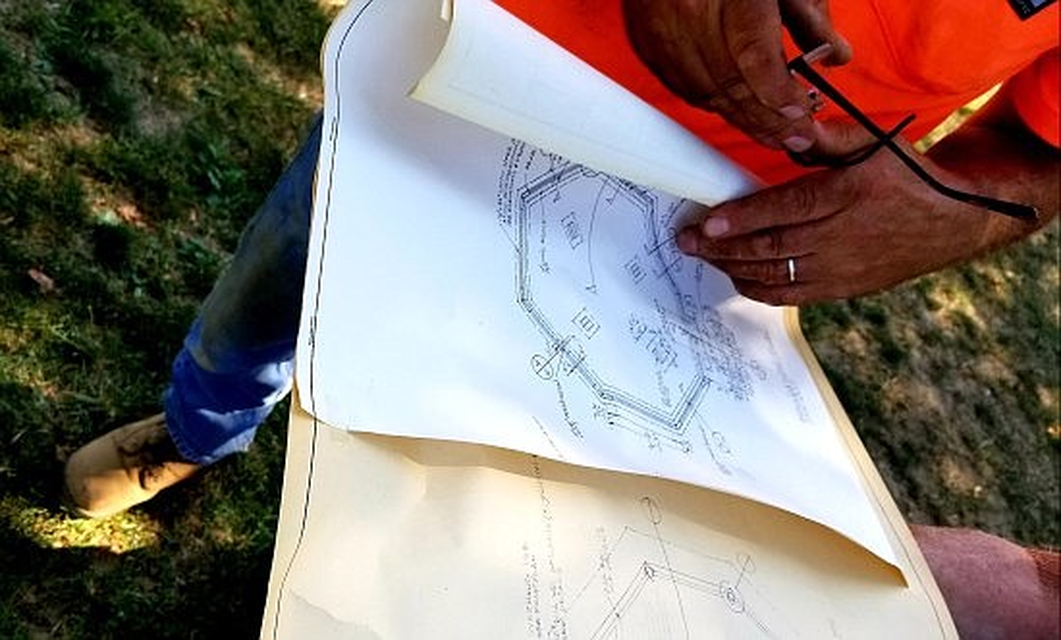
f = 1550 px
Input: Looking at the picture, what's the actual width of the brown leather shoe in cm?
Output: 10
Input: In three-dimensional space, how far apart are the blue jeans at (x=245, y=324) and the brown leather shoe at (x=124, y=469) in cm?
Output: 42
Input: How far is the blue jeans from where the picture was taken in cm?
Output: 170
